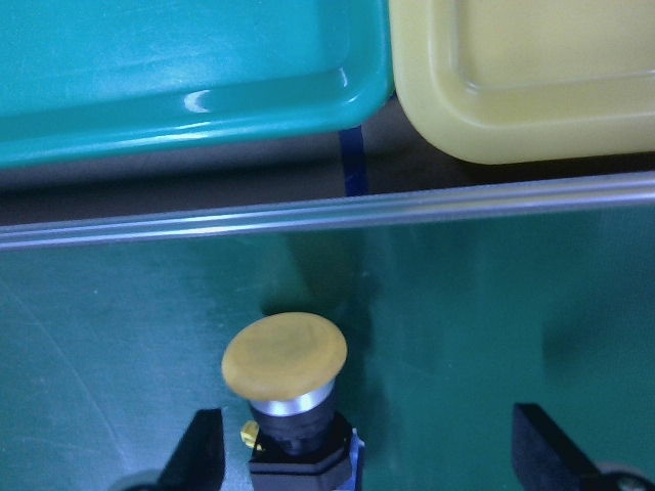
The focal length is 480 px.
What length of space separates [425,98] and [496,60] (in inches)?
1.65

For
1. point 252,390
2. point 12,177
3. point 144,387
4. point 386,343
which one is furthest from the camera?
point 12,177

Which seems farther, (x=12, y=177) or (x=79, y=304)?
(x=12, y=177)

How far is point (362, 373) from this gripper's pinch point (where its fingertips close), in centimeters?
1.5

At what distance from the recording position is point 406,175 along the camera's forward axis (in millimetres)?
208

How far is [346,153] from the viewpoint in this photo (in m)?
0.208

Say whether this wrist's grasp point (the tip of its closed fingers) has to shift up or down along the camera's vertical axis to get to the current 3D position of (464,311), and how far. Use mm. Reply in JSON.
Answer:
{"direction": "up", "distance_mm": 36}

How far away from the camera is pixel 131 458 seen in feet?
0.651

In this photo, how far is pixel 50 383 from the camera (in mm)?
189

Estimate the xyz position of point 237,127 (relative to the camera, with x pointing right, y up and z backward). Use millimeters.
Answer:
(-35, 46, -184)

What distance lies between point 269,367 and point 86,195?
0.148 metres

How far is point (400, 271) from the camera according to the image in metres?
0.152

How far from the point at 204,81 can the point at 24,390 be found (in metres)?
0.147

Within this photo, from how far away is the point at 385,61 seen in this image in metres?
0.168

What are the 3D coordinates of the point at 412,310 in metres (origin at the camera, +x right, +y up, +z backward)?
(0.027, -0.021, -0.157)

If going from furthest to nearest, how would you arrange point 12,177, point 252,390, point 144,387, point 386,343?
point 12,177 → point 144,387 → point 386,343 → point 252,390

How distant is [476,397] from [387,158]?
10.3 centimetres

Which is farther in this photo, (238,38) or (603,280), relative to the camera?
(238,38)

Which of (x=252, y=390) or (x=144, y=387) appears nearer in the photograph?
(x=252, y=390)

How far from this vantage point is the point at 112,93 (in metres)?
0.209

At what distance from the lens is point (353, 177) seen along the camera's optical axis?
0.211m

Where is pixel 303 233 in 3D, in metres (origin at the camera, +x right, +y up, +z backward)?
(-0.008, 0.004, -0.151)

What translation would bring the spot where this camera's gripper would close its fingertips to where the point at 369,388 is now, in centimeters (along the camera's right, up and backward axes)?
(0.3, 0.7, -1.0)

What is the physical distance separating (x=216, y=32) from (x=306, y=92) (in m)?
0.046

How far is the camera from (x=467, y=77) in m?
0.188

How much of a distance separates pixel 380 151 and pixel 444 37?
0.054 metres

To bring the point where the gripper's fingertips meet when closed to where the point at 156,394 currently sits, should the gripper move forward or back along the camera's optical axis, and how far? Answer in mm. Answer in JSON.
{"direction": "forward", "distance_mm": 24}
